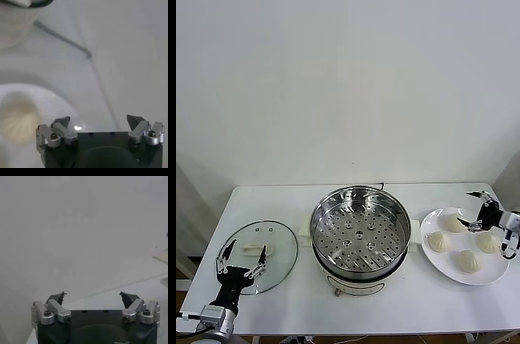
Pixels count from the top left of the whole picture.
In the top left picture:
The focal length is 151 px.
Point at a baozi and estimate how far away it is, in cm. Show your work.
Pixel: (17, 116)
Opposite edges: (9, 140), (26, 98)
Span in the image = sqrt((26 - 9)^2 + (140 - 98)^2) = 45 px
Physical span ≈ 9.0 cm
Distance = focal length * physical span / span in the image = 151 * 9.0 / 45 = 30.2 cm
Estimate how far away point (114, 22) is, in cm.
50.6
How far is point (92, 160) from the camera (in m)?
0.124
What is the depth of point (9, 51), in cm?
36.7
